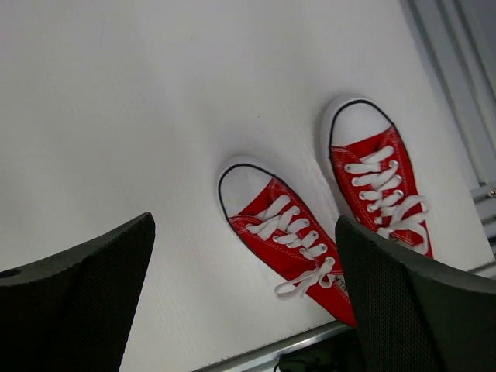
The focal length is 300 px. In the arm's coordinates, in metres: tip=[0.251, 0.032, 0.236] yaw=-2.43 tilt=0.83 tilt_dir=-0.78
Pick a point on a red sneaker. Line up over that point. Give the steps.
Red sneaker: pixel (266, 213)
Going straight down, the gripper lands at: (260, 194)
Gap right in the picture ≈ 0.007 m
Gap up in the picture ≈ -0.021 m
Picture right, in the arm's axes = (cos(yaw), sin(yaw)) = (cos(-2.43), sin(-2.43)) = (-0.757, -0.653)
Picture up, in the arm's axes = (-sin(yaw), cos(yaw)) = (0.653, -0.757)
Move = gap right × picture right + gap up × picture up = 0.007 × (-0.757, -0.653) + (-0.021) × (0.653, -0.757) = (-0.019, 0.011) m
Target = tip + move = (0.251, 0.032) + (-0.019, 0.011) = (0.232, 0.043) m
Length of the move = √((-0.019)² + 0.011²) = 0.022 m
Already lined up (within 0.02 m)? 0.022 ≥ 0.02, so no
